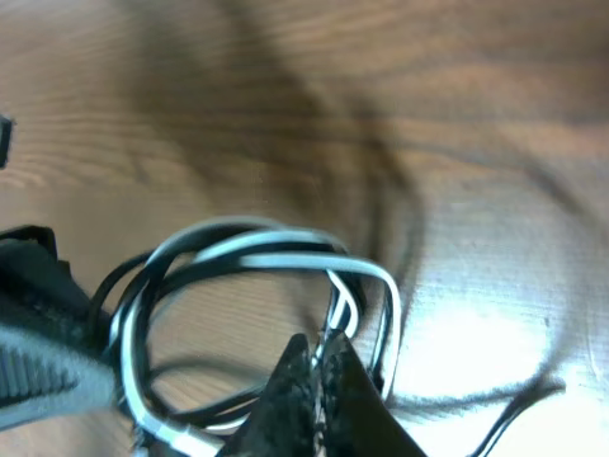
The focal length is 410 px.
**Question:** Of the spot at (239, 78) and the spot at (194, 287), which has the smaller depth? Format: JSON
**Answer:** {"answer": "spot at (239, 78)"}

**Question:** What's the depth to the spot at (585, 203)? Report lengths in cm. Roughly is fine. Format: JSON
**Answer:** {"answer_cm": 16}

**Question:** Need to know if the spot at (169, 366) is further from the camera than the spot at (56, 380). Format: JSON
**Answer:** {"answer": true}

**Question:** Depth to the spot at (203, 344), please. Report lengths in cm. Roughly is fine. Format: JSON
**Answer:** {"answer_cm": 32}

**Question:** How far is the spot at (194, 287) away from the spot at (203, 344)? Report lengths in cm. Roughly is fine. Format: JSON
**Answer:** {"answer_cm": 4}

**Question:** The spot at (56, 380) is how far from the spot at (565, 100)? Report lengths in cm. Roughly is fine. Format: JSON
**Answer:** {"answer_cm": 22}

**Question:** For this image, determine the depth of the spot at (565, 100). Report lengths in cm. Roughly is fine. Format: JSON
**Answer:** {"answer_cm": 16}

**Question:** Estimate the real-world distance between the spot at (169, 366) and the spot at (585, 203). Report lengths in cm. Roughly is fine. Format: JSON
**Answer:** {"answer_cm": 32}

